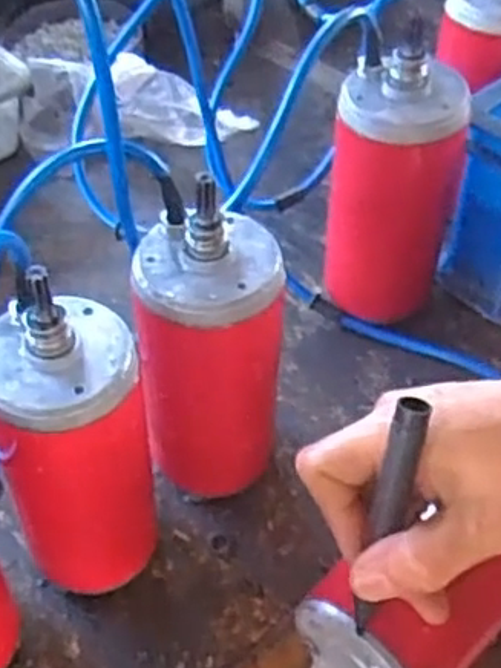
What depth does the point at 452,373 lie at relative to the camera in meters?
0.60

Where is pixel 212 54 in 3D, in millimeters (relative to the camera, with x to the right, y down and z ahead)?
(-40, -278, 859)

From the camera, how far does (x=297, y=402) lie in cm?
58.1

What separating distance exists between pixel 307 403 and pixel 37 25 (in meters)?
0.52

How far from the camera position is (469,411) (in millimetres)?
360

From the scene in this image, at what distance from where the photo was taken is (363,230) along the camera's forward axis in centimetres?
56.8

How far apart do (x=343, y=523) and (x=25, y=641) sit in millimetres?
208

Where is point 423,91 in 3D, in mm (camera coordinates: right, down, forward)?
(99, -141, 514)

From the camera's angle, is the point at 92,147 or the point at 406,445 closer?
the point at 406,445

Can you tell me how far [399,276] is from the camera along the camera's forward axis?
1.918ft

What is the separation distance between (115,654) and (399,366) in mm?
272

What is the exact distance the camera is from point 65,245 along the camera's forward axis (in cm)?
68.0

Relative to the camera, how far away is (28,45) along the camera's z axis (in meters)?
0.85

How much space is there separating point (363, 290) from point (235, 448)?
0.16m

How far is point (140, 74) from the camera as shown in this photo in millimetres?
753

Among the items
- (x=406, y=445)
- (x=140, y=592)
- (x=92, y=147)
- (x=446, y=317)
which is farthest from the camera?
(x=446, y=317)

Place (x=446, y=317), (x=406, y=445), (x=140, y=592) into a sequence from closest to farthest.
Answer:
1. (x=406, y=445)
2. (x=140, y=592)
3. (x=446, y=317)

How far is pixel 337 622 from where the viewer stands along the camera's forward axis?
405 millimetres

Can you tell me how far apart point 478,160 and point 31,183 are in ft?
0.96

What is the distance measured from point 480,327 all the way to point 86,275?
0.29 meters

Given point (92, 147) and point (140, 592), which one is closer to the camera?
point (92, 147)

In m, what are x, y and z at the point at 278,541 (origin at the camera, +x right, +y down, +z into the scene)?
(0.016, 0.123, 0.509)
